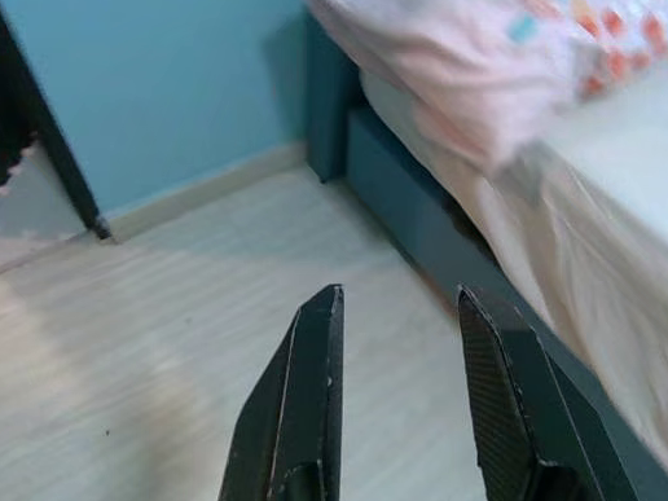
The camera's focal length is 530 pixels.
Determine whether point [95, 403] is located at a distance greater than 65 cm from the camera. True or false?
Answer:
True
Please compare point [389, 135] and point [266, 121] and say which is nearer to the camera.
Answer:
point [389, 135]
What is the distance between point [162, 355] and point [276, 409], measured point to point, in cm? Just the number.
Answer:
90.2
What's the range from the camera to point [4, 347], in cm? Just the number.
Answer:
91.7
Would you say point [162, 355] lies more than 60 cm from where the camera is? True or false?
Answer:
True
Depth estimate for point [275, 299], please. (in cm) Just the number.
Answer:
98.1
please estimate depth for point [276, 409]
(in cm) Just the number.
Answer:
7.6
